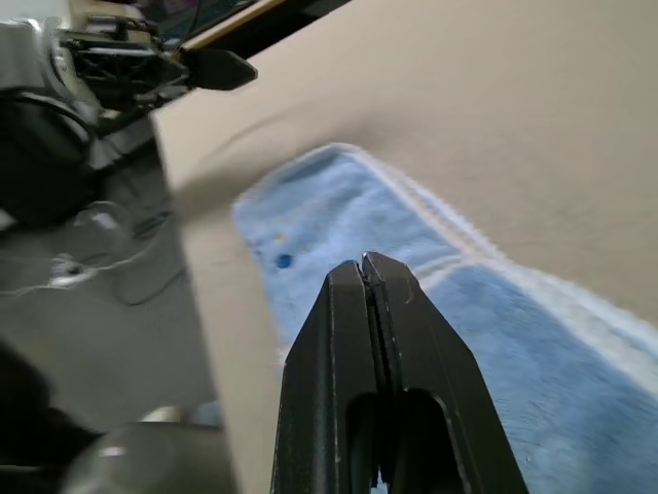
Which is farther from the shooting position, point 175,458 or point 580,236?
point 175,458

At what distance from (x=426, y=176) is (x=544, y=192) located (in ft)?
0.240

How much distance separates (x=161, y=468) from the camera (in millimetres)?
332

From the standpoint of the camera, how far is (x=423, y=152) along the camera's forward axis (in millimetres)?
287

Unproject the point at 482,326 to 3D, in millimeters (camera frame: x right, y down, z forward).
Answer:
(59, 30, 155)

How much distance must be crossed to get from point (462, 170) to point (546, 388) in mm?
158

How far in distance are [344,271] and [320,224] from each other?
171 millimetres

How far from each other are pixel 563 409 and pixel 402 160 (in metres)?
0.200

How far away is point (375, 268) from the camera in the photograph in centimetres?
8.4

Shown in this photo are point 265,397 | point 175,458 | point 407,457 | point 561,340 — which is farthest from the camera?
point 175,458

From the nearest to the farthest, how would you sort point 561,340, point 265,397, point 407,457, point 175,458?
1. point 407,457
2. point 561,340
3. point 265,397
4. point 175,458

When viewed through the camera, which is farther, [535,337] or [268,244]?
[268,244]

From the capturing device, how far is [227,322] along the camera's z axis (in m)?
0.237

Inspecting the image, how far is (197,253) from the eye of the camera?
29.4 cm

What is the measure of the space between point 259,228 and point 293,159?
0.101 meters

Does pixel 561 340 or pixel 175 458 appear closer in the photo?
pixel 561 340

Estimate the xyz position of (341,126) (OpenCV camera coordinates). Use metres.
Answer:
(0.013, -0.109, 0.362)

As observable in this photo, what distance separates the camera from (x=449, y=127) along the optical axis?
0.972 ft

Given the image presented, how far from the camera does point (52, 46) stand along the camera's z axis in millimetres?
257

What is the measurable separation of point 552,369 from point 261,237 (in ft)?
0.616

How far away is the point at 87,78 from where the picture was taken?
25.5 centimetres

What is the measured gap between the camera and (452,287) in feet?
0.565

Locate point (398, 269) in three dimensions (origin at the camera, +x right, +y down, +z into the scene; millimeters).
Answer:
(15, 4, 84)
